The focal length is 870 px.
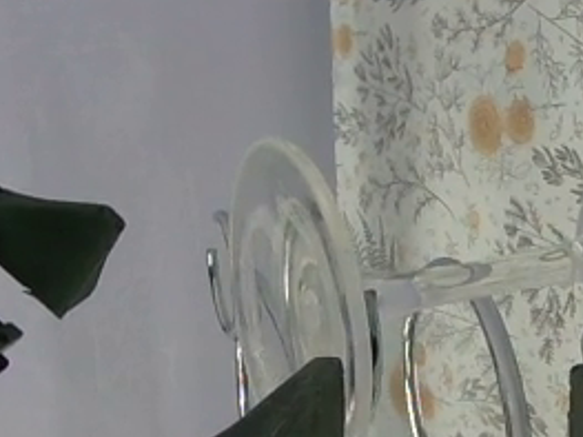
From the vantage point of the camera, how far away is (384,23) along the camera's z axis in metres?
0.681

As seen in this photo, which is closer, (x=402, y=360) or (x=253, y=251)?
(x=253, y=251)

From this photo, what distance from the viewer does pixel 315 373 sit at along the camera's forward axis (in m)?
0.131

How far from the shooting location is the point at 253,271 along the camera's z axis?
0.634 feet

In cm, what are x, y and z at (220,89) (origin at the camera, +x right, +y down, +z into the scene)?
(-6.1, -11.6, 82.0)

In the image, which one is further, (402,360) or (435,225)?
(402,360)

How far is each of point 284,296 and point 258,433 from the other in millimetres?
77

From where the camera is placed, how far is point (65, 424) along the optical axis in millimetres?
827

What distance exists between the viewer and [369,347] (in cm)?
15.4

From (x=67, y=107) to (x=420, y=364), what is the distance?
0.365 meters

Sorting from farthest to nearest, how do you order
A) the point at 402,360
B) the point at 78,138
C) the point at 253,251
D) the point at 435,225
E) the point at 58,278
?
the point at 78,138, the point at 402,360, the point at 435,225, the point at 58,278, the point at 253,251

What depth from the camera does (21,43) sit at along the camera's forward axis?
0.758 metres

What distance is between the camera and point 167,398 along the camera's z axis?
85.6 centimetres

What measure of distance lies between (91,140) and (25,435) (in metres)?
0.269

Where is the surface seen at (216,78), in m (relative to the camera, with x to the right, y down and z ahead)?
(-0.064, -0.125, 0.816)

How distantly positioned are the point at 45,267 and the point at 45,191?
0.373 metres

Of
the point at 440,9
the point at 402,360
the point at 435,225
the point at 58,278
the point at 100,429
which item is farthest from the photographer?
the point at 100,429

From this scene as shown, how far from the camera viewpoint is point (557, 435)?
20.58 inches

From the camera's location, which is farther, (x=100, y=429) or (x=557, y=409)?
(x=100, y=429)

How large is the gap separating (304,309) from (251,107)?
2.201ft

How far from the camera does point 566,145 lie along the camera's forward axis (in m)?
0.487

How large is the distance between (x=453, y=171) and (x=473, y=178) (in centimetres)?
2.7

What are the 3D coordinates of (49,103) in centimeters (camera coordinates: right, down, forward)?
(-19.5, -9.4, 77.3)
